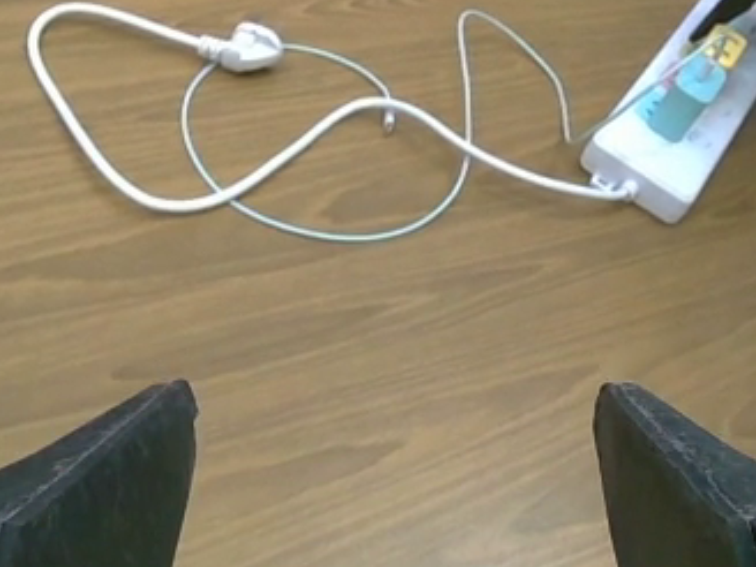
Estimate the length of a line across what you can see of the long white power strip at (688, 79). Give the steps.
Real span ≈ 8.0 cm
Opposite edges: (654, 57), (746, 118)
Span in pixels = √((746 - 654)² + (118 - 57)²) = 110 px
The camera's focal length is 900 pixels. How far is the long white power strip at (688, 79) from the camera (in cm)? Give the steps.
Depth = focal length × real span / span in pixels = 900 × 8.0 / 110 = 65.5 cm
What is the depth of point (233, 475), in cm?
44.0
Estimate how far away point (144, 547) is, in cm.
12.5
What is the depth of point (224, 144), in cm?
54.9
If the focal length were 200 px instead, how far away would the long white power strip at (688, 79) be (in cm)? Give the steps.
Depth = focal length × real span / span in pixels = 200 × 8.0 / 110 = 14.5 cm
